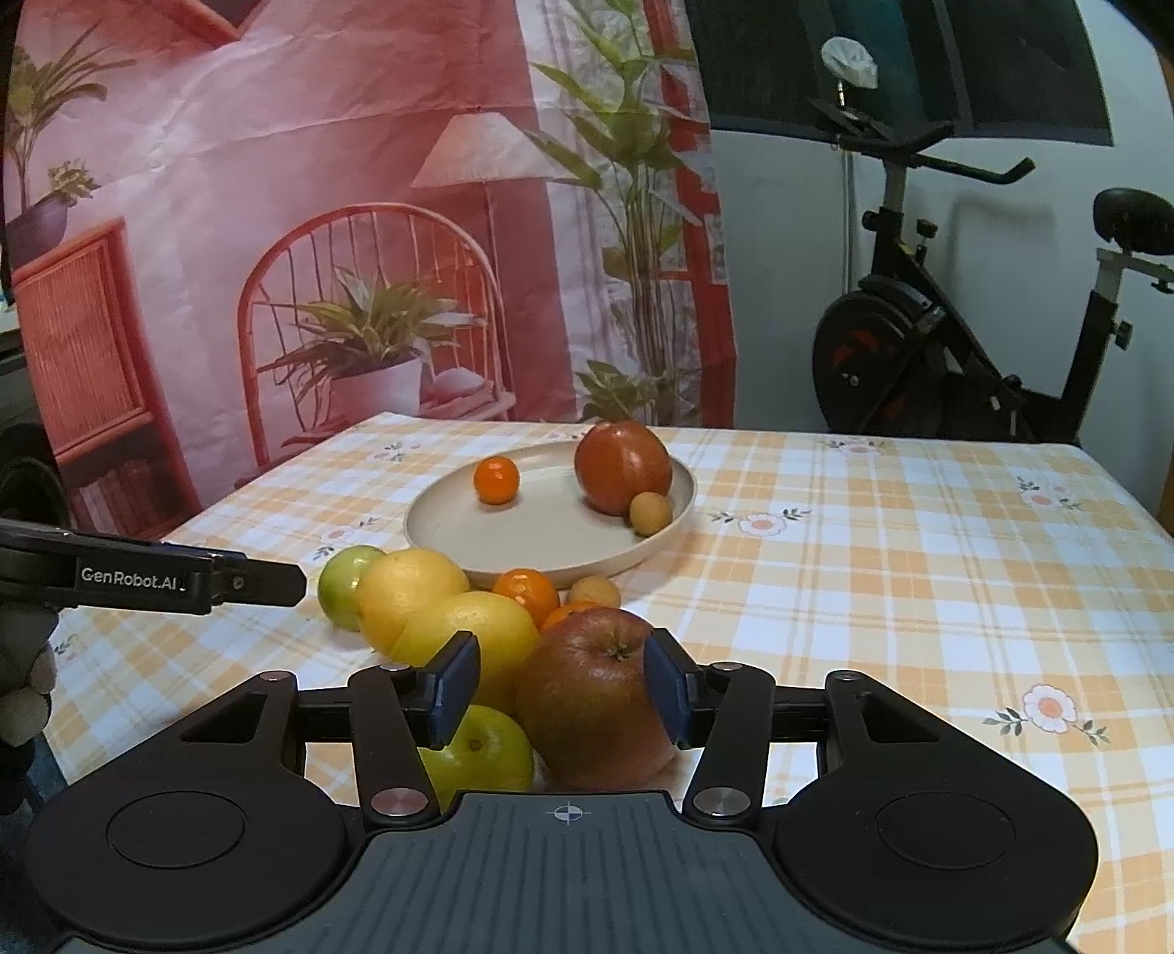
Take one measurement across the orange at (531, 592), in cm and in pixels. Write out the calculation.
True size ≈ 3.0 cm
Edges: (505, 572), (553, 610)
Size in the image = sqrt((553 - 505)^2 + (610 - 572)^2) = 61 px
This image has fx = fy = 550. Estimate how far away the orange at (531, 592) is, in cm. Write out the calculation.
Distance = focal length * true size / size in the image = 550 * 3.0 / 61 = 27.0 cm
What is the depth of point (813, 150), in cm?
123.7
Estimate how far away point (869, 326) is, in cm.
114.6
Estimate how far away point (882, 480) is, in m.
0.369
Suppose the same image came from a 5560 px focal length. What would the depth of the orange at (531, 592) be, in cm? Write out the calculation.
Distance = focal length * true size / size in the image = 5560 * 3.0 / 61 = 273.4 cm
